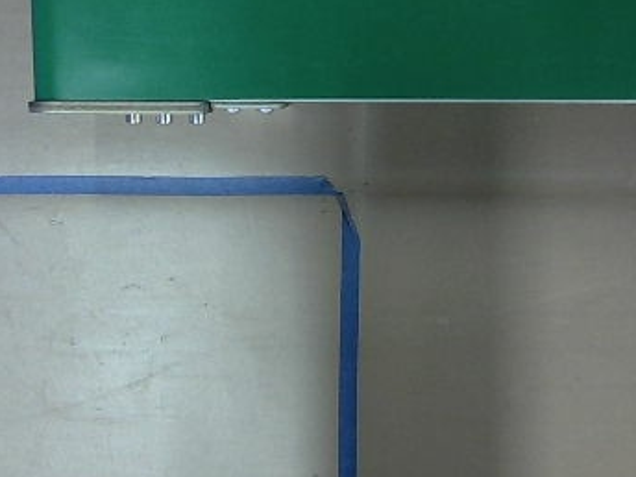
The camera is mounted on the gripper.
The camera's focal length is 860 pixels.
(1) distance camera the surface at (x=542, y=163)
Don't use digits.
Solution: Forty-six centimetres
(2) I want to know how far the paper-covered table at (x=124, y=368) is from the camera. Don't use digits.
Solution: Forty-seven centimetres
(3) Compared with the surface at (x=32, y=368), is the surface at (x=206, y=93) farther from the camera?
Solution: No
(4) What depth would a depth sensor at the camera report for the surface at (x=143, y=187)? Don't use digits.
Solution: Forty-five centimetres
